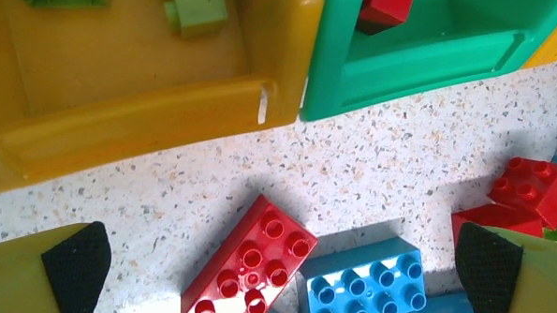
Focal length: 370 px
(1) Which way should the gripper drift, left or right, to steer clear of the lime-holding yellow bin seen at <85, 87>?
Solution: right
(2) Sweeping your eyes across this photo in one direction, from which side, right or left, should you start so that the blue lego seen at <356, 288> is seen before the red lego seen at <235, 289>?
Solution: right
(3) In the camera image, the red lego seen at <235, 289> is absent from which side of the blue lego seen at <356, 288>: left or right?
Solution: right
